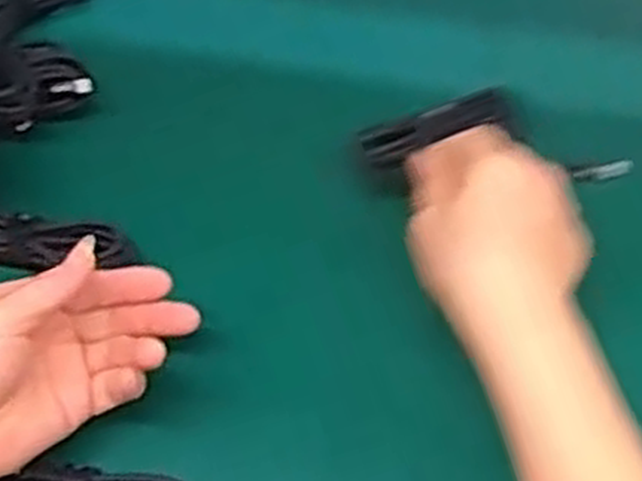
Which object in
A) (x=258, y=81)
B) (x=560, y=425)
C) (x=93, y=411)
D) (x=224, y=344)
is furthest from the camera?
(x=258, y=81)

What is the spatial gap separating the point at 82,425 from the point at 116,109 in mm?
219

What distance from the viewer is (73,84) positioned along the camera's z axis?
1.973 feet

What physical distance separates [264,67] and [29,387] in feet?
0.881

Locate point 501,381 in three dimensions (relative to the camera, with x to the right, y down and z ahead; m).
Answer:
(0.077, 0.060, 0.446)

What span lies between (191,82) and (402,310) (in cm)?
20.0

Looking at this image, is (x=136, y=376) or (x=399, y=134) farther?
(x=399, y=134)

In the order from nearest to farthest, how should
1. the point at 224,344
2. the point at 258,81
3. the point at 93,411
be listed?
the point at 93,411
the point at 224,344
the point at 258,81

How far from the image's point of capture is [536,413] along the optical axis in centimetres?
44.1

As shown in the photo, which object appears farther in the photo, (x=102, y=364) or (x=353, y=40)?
(x=353, y=40)

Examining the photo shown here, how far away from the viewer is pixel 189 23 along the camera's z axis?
2.188 feet

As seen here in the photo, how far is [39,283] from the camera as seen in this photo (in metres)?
0.464

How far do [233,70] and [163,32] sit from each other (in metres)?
0.060

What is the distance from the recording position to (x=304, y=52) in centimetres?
64.3

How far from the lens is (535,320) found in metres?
0.446

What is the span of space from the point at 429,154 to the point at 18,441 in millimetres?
243

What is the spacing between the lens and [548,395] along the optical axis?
441 millimetres

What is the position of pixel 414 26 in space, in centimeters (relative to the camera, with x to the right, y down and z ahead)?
(5.8, -13.3, 65.2)

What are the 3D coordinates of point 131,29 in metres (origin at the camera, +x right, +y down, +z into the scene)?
(-0.122, -0.136, 0.666)

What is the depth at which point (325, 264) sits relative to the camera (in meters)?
0.562

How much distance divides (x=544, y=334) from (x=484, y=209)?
0.061 metres

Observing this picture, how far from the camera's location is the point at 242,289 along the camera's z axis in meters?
0.558
